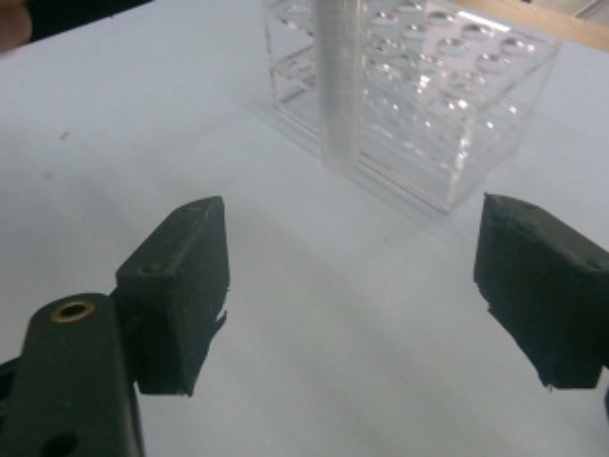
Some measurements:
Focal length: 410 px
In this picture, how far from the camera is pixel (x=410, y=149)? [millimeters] 232 mm
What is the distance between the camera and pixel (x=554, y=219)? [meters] 0.087 m
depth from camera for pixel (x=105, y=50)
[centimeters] 36.9 cm
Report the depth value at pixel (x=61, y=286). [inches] 8.4 in
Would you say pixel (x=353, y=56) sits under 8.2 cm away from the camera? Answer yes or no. no
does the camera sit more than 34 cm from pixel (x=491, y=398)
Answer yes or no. no
